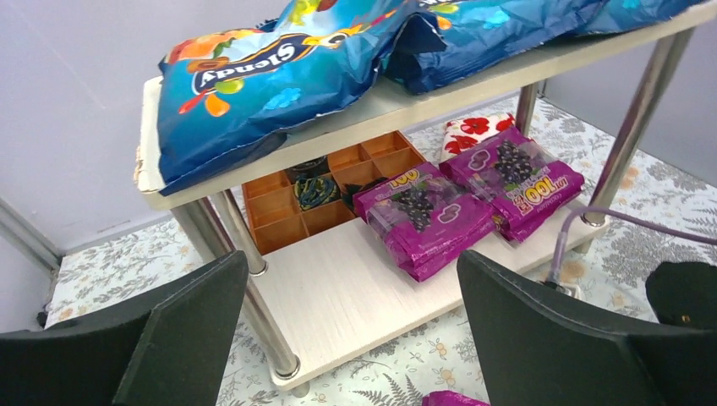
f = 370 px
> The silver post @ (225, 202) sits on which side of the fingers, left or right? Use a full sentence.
To grasp the silver post @ (225, 202), the jaws have to slide left.
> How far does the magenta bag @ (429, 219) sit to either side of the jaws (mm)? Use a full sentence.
Laterally, the magenta bag @ (429, 219) lies away from the gripper tips by 93 millimetres to the right.
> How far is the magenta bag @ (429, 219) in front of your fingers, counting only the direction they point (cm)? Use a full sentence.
Along the tool axis, the magenta bag @ (429, 219) sits beyond the tool tip by 21.6 centimetres.
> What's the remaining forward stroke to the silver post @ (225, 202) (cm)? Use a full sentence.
In the gripper's forward direction, the gap from the tips to the silver post @ (225, 202) measures 19.7 centimetres.
